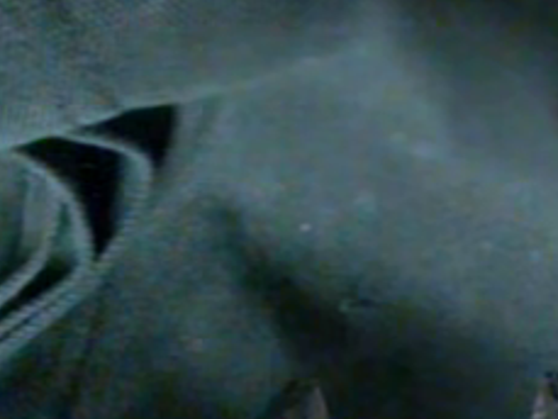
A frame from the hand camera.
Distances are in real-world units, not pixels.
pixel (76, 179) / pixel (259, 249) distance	1.4 inches
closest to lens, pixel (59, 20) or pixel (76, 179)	pixel (59, 20)
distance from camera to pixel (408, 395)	6.3 inches
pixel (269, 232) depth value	5.9 inches
